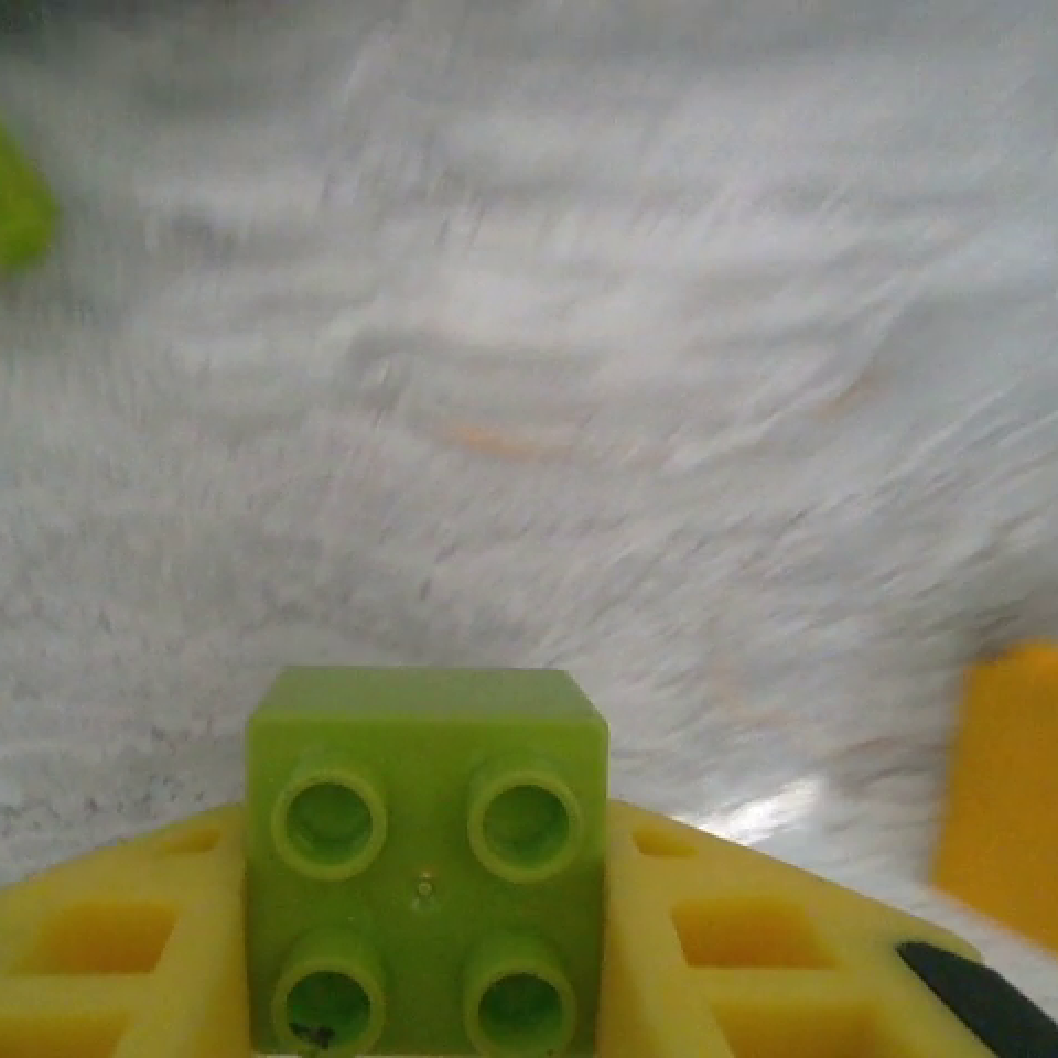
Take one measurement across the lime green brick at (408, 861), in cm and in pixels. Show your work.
Physical size ≈ 3.0 cm
Edge pixels: (250, 860), (603, 864)
Apparent size = sqrt((603 - 250)^2 + (864 - 860)^2) = 353 px
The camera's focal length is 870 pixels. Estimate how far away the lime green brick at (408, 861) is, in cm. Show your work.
Distance = focal length * physical size / apparent size = 870 * 3.0 / 353 = 7.4 cm
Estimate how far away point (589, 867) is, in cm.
7.4
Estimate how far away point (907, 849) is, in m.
0.140
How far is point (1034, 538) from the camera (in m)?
0.144
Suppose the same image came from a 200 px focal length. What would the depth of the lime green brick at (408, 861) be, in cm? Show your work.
Distance = focal length * physical size / apparent size = 200 * 3.0 / 353 = 1.7 cm
